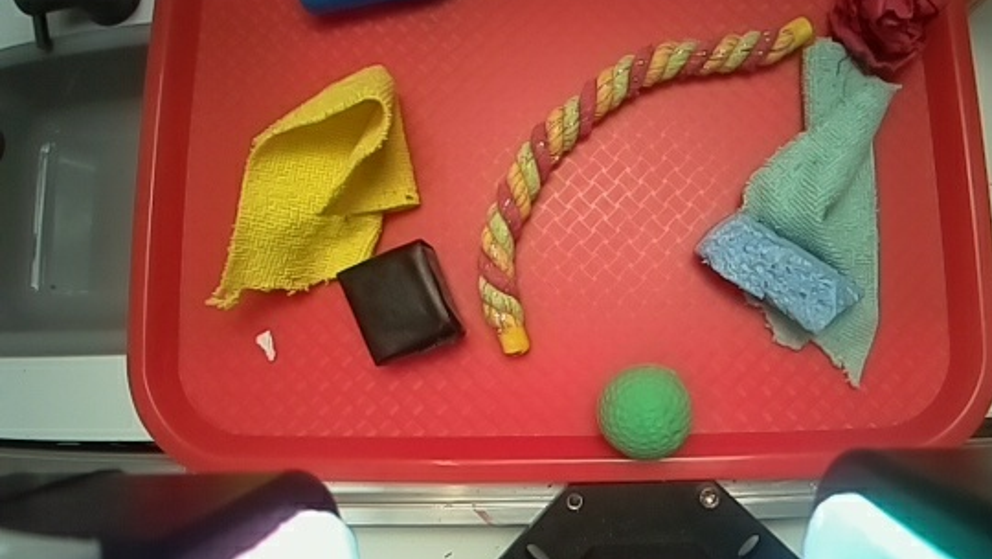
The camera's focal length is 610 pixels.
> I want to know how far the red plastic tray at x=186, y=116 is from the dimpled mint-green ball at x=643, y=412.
The real-world distance between the red plastic tray at x=186, y=116 and the dimpled mint-green ball at x=643, y=412 is approximately 0.268 m.
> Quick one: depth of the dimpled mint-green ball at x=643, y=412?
Seen from the camera, the dimpled mint-green ball at x=643, y=412 lies at a depth of 0.249 m.
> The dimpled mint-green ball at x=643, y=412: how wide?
The real width of the dimpled mint-green ball at x=643, y=412 is roughly 0.039 m.
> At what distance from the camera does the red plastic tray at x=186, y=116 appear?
Along the camera's viewing axis, the red plastic tray at x=186, y=116 is 0.299 m out.
